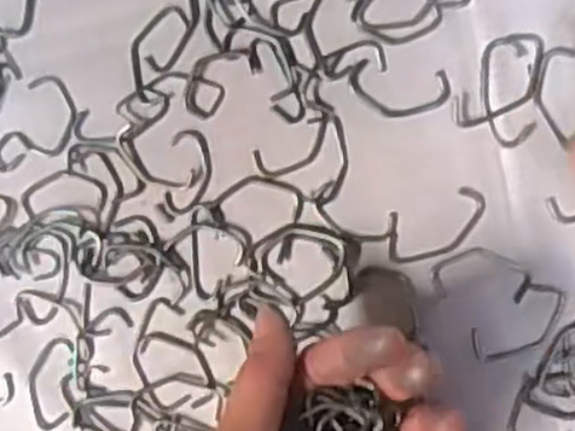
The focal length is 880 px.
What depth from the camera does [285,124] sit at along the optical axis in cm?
34.0

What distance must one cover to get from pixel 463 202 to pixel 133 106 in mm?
133

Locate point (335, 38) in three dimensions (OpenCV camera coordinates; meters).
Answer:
(0.018, -0.068, 0.336)

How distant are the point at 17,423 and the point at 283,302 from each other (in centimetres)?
12.0

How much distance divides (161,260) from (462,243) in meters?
0.117

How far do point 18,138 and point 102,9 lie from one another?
6.1 centimetres

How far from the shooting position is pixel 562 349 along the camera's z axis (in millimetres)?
338

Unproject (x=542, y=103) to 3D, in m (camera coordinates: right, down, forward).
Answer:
(0.095, -0.042, 0.331)

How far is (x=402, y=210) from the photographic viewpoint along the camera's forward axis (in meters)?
0.339

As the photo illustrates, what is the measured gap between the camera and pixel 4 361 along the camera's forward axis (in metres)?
0.357

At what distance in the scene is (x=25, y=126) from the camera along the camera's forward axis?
35.0 cm

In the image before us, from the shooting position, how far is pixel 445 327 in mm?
340

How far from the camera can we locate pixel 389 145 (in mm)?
338

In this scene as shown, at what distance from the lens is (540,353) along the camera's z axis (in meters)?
0.337

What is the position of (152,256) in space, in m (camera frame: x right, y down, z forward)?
(-0.053, 0.016, 0.348)

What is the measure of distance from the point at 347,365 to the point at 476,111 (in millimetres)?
112

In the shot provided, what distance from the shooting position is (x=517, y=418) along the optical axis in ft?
1.114

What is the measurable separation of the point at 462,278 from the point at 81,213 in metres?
0.150
